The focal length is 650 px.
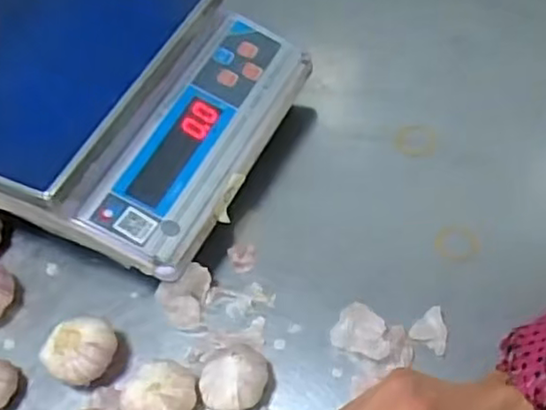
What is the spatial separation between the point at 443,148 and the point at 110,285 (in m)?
0.361

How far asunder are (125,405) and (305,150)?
0.330 m

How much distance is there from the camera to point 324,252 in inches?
25.15

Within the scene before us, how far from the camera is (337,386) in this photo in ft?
1.737

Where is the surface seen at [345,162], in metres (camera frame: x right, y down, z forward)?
(0.077, -0.045, 0.687)

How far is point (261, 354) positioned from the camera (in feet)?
1.762

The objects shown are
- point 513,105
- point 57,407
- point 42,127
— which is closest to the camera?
point 57,407

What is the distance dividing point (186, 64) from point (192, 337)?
10.20 inches

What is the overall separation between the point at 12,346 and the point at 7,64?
0.259 meters

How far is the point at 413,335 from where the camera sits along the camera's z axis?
0.546m

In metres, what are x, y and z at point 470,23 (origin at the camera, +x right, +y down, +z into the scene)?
(0.246, -0.225, 0.805)

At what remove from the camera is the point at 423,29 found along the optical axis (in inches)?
31.02

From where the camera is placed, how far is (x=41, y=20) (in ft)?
2.227

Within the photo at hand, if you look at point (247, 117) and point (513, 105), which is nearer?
point (247, 117)

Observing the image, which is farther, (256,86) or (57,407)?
(256,86)

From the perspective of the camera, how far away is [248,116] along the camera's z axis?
2.128 ft

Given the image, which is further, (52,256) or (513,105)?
(513,105)

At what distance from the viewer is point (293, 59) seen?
685 millimetres

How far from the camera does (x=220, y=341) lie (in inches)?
22.23

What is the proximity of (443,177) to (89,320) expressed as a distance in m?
0.368

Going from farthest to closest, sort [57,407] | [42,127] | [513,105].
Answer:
1. [513,105]
2. [42,127]
3. [57,407]

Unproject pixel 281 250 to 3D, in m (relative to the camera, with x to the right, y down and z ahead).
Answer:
(0.009, 0.045, 0.635)

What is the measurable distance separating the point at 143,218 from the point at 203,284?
7.9cm
